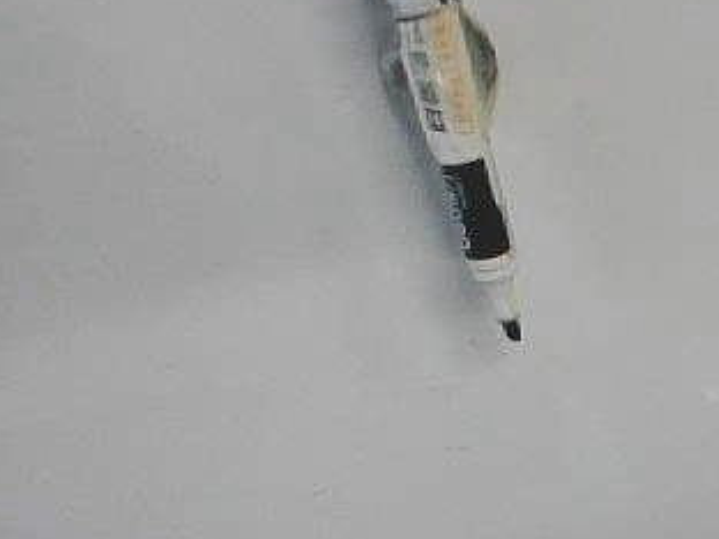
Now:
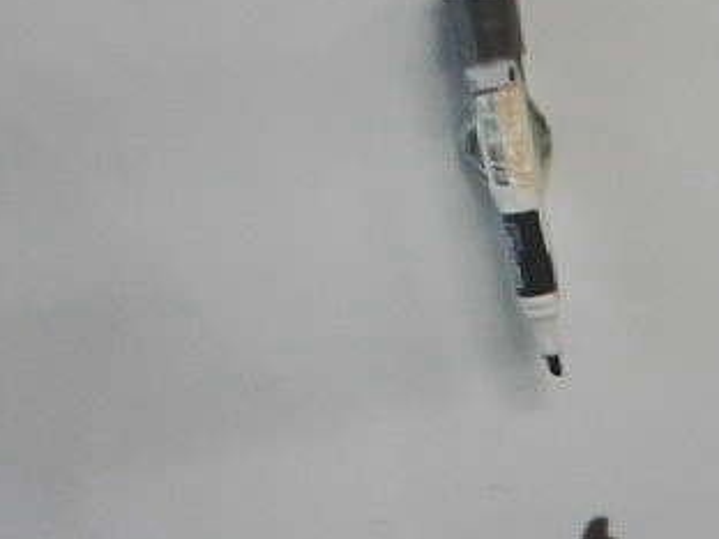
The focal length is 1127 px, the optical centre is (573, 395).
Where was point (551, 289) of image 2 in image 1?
[504, 249]
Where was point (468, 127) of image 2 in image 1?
[393, 56]
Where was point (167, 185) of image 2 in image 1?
[24, 142]
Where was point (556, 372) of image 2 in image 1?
[515, 337]
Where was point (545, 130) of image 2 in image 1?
[487, 52]
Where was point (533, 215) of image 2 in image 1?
[478, 165]
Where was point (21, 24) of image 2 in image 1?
out of view
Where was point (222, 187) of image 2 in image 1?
[94, 140]
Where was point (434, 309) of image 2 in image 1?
[368, 264]
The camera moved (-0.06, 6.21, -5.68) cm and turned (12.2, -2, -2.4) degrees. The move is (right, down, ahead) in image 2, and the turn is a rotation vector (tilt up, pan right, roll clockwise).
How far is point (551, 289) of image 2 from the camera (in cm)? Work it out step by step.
Same point in image 1: (504, 249)
Lens distortion: small
Without the rotation = (504, 249) rotated by (-12.2, 2, 2.4) degrees = (545, 488)
Parallax in y = 488 - 289 = 199 px
Pixels from centre = 488 - 395 = 93 px
Depth = (focal length · move down - pixels from centre · move ahead) / parallax = (1127 · 6.21 - 93 · (-5.68)) / 199 = (6998.67 - (-528.24)) / 199 = 7526.91 / 199 = 37.8 cm
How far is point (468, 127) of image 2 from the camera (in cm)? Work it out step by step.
Same point in image 1: (393, 56)
Lens distortion: small
Without the rotation = (393, 56) rotated by (-12.2, 2, 2.4) degrees = (448, 300)
Parallax in y = 300 - 127 = 173 px
Pixels from centre = 300 - 395 = -95 px
Depth = (focal length · move down - pixels from centre · move ahead) / parallax = (1127 · 6.21 - (-95) · (-5.68)) / 173 = (6998.67 - 539.6) / 173 = 6459.07 / 173 = 37.3 cm
